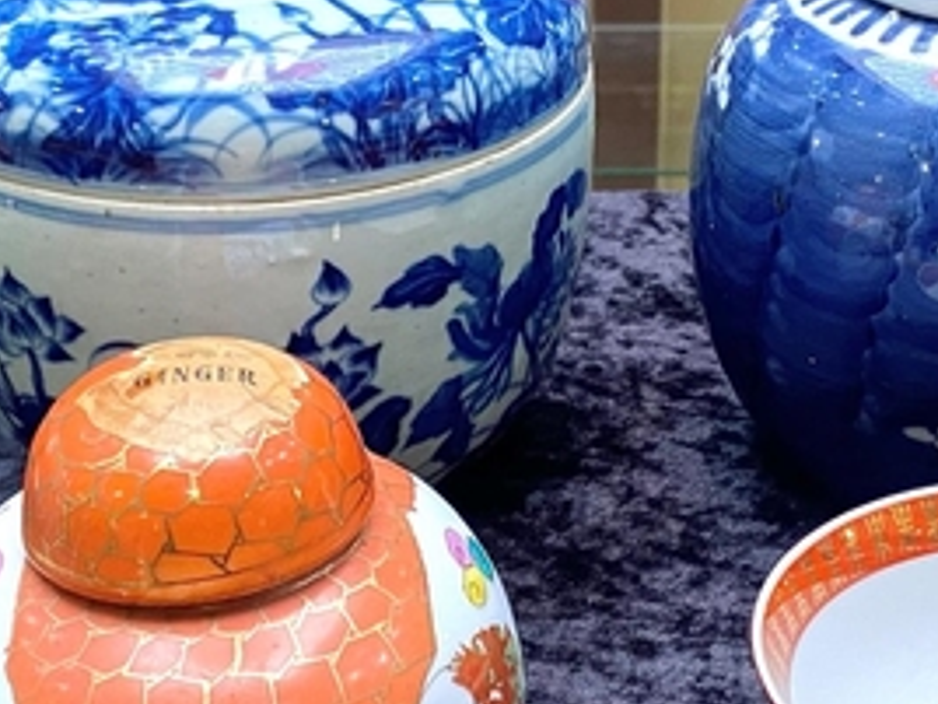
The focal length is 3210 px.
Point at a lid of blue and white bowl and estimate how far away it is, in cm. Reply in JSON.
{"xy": [239, 29], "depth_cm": 79.2}
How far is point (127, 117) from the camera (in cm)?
78.0
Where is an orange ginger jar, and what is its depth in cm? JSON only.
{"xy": [218, 698], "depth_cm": 67.0}
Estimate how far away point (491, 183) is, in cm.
81.9
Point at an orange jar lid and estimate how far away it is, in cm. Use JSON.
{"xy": [194, 478], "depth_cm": 67.1}
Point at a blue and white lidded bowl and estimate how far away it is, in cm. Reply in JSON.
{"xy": [257, 134], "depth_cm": 78.2}
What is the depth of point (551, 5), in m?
0.836
